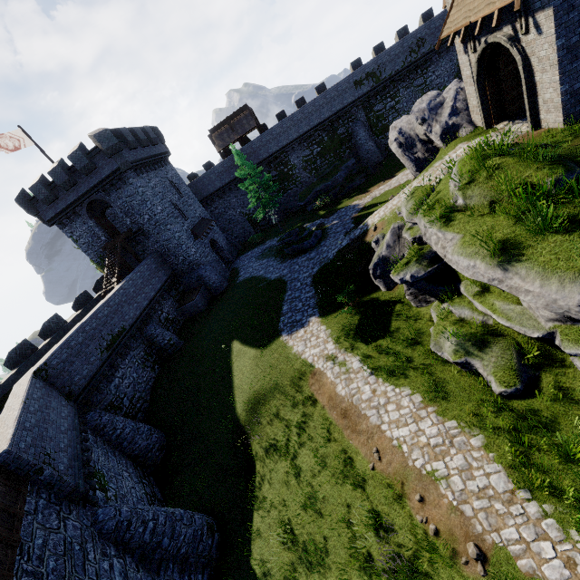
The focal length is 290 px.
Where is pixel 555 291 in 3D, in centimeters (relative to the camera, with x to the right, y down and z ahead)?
(590, 3, 646)

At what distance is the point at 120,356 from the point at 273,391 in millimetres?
12338

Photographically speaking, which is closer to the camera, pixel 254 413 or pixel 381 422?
pixel 381 422

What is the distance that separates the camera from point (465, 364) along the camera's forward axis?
9867 millimetres

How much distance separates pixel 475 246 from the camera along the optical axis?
8.30 metres

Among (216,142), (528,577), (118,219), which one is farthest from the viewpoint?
(216,142)

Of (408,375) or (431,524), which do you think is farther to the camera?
(408,375)

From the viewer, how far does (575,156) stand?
8.21 m

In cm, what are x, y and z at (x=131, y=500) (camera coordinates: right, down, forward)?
(-721, 960, 1322)

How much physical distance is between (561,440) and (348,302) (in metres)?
10.0

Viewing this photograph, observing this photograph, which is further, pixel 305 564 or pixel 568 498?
pixel 305 564

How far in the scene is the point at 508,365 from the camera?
29.4 feet

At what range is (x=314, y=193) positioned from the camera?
3484 cm

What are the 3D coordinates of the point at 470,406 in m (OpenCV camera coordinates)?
(5.69, 3.66, 9.12)

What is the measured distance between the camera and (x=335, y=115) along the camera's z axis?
3534 cm

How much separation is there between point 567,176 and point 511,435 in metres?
6.97

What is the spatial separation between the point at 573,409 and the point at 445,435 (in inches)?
129

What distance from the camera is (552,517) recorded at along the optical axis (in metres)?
6.50

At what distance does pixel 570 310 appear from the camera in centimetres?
630

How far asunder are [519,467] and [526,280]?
4790 mm

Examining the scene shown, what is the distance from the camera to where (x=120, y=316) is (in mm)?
21797

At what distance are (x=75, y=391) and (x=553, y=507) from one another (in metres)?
20.9

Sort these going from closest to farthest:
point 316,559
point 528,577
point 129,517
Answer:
point 528,577
point 316,559
point 129,517
